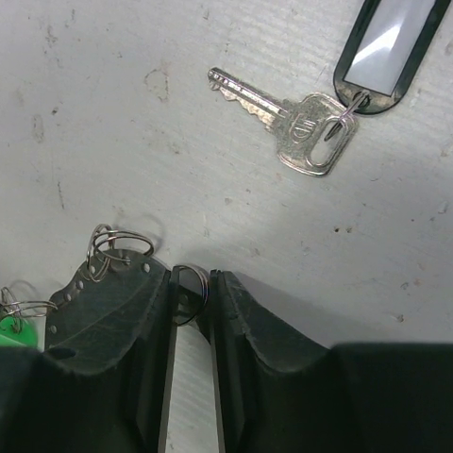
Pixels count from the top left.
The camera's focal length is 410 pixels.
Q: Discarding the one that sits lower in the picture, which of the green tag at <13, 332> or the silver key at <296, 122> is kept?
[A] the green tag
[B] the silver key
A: [B] the silver key
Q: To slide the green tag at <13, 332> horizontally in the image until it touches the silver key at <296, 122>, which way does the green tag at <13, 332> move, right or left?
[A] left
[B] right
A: [B] right
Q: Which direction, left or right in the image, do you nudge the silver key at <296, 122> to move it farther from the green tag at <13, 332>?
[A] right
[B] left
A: [A] right
